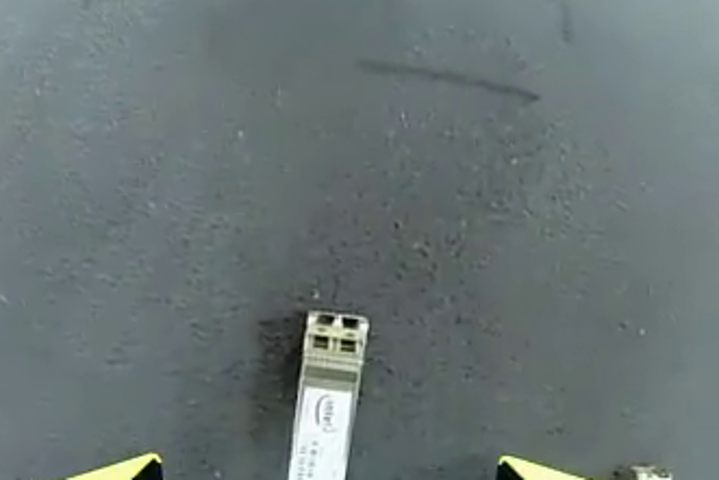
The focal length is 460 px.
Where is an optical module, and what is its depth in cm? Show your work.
Position in the image: (326, 428)
Edge pixels: (294, 422), (352, 429)
Apparent span = √((352 − 294)² + (429 − 422)²) = 58 px
True span ≈ 1.4 cm
Distance from the camera = focal length × true span ÷ apparent span = 460 × 1.4 ÷ 58 = 11.1 cm
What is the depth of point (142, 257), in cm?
11.7
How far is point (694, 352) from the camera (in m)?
0.11
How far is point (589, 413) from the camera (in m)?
0.11
